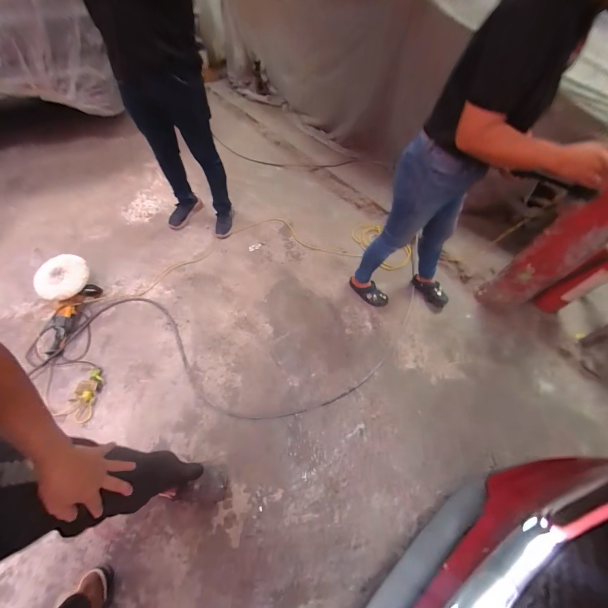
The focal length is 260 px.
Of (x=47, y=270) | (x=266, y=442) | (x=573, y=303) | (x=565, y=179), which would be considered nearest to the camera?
(x=565, y=179)

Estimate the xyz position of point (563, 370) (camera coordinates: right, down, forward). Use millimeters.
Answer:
(1361, 347, 1390)

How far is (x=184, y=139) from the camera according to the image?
4.548 ft

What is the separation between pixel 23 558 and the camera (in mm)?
883

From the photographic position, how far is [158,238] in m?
1.712

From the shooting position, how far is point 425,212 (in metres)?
1.065

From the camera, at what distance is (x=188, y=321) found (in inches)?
54.91

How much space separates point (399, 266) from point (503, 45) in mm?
1095

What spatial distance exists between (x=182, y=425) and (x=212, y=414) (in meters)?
0.129

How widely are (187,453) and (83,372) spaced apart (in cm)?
62.0

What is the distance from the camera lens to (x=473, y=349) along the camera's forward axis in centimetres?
142.8

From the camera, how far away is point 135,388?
118.7cm

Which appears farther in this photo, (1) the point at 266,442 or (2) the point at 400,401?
(2) the point at 400,401

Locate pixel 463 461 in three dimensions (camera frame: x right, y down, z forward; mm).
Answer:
(666, 658, 1106)

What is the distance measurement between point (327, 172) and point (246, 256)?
1.158m

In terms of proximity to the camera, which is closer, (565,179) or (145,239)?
(565,179)

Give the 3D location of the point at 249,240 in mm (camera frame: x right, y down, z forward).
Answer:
(-363, -422, 1752)

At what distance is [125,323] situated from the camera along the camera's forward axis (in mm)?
1383

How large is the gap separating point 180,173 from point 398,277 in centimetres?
147.3

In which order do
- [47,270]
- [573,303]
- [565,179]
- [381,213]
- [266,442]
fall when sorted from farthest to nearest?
1. [381,213]
2. [573,303]
3. [47,270]
4. [266,442]
5. [565,179]

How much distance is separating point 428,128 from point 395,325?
0.929 metres

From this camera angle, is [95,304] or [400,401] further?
[95,304]

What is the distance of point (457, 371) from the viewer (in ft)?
4.463
